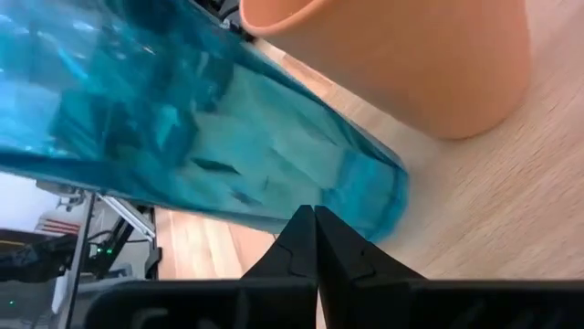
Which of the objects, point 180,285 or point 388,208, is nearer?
point 180,285

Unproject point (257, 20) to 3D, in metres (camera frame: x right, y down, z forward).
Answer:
(-0.012, -0.054, 0.108)

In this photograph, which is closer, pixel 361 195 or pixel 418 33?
pixel 418 33

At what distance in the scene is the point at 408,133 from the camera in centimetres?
18.6

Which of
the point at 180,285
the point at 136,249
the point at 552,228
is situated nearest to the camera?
the point at 180,285

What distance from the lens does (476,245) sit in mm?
140

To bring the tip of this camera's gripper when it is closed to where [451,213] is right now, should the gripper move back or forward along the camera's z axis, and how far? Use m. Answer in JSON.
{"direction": "forward", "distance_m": 0.044}

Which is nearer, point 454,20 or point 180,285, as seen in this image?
point 180,285

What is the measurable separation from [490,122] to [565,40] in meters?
0.052

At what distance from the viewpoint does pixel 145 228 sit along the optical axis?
560 mm

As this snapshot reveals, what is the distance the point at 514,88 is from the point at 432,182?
0.059 meters

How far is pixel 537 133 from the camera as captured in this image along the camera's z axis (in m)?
0.137

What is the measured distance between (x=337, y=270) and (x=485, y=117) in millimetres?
115

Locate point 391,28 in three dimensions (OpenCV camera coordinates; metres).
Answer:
(0.028, -0.038, 0.081)

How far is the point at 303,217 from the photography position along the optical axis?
94 mm

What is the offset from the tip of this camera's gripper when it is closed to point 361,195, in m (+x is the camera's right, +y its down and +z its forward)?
(0.025, -0.004, 0.038)

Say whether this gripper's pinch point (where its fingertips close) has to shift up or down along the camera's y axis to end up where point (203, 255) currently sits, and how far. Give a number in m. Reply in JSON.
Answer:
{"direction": "down", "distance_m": 0.102}

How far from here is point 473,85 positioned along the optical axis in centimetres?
11.6

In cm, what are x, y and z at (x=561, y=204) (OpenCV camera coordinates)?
(11.4, 1.6, 12.3)

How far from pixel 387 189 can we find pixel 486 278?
59mm

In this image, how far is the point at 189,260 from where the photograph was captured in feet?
1.395

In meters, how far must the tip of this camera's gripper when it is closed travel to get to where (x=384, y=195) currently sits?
0.060

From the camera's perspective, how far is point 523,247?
12.7 cm

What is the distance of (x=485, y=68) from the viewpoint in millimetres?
111

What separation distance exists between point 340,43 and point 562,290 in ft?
0.240

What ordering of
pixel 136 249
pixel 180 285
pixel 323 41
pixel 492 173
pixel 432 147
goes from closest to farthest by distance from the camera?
pixel 180 285 < pixel 323 41 < pixel 492 173 < pixel 432 147 < pixel 136 249
